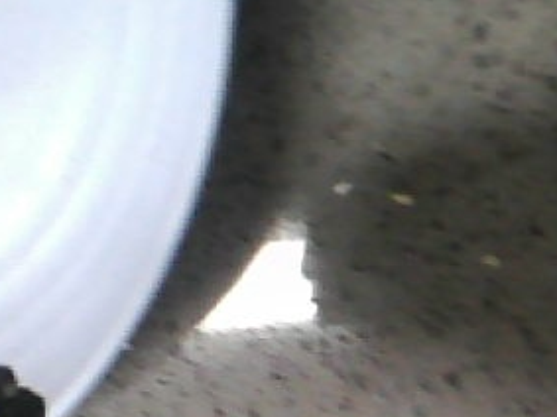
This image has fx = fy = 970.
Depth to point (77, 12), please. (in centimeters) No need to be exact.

19cm

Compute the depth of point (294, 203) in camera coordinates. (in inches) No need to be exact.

7in

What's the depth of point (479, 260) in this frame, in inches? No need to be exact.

7in

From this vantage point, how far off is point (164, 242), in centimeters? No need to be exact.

16cm

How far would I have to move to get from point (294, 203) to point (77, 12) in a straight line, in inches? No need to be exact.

2in

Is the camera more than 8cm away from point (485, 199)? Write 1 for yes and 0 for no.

1

